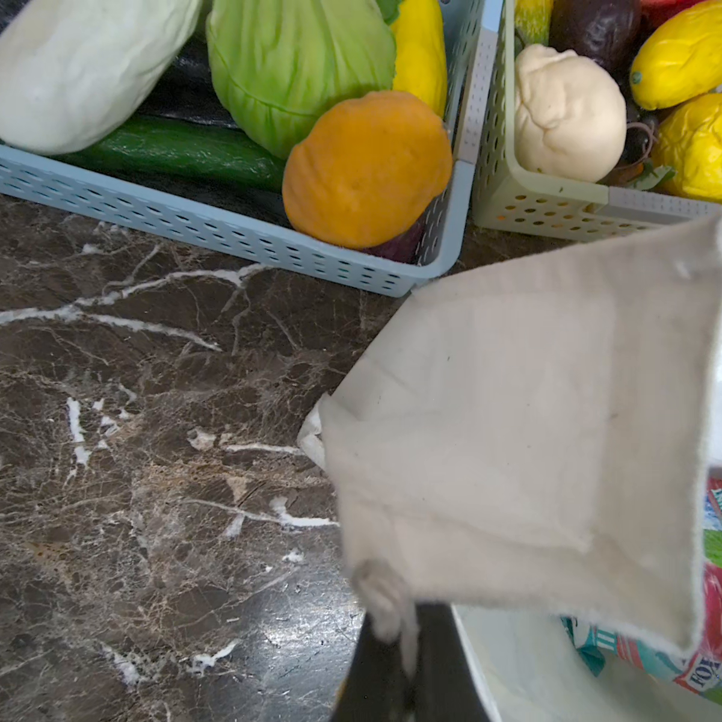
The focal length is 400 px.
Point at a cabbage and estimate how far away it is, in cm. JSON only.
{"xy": [299, 56], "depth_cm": 18.6}
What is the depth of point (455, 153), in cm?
22.6
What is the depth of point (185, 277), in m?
0.271
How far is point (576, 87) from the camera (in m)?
0.233
